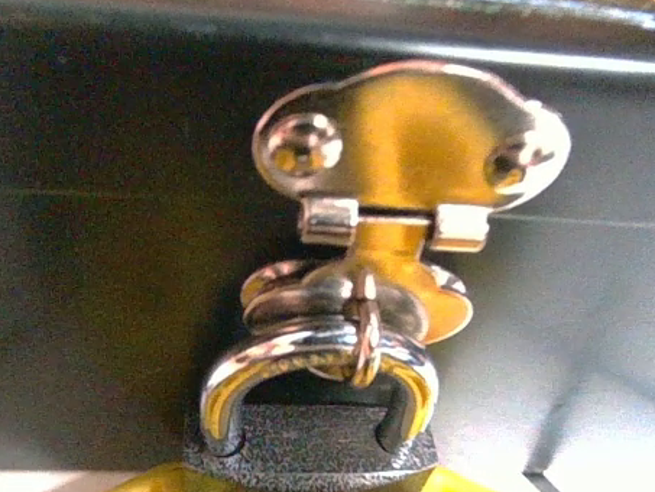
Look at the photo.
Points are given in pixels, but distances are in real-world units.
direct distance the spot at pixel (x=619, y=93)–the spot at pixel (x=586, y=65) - 4mm
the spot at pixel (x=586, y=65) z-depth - 49mm
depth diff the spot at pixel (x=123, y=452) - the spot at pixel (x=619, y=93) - 36mm
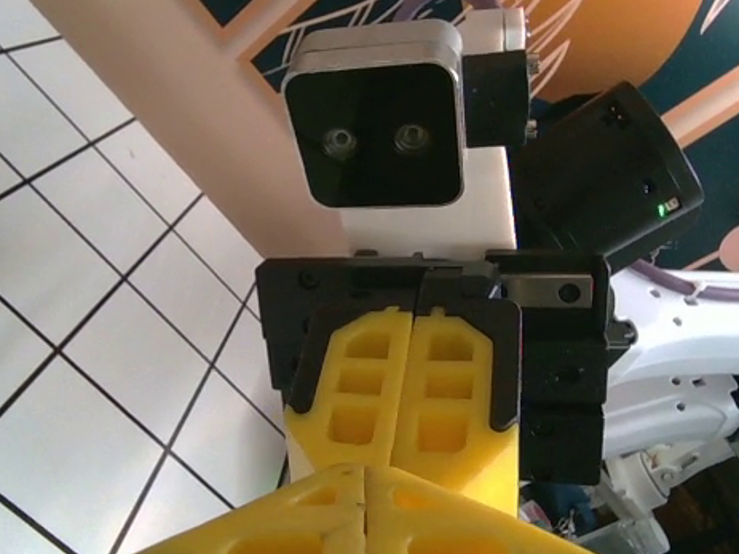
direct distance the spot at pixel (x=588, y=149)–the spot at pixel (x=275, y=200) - 529mm
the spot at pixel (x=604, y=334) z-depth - 181mm
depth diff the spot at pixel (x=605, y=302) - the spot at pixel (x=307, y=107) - 27mm
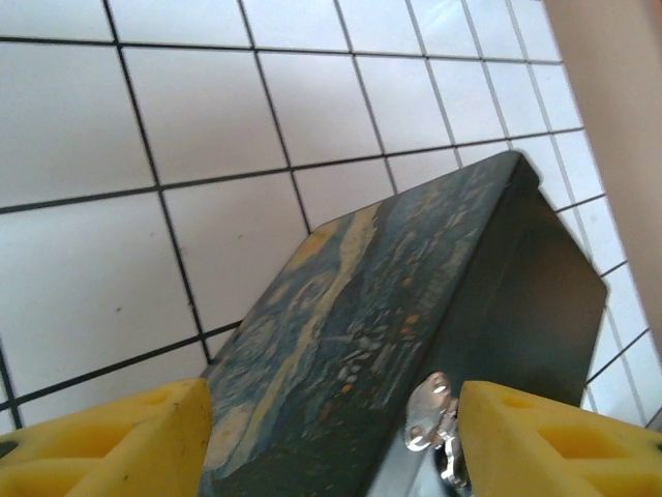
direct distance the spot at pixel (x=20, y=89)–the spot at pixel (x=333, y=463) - 265mm
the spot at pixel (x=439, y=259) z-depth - 152mm
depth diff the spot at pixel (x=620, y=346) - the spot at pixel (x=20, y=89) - 294mm
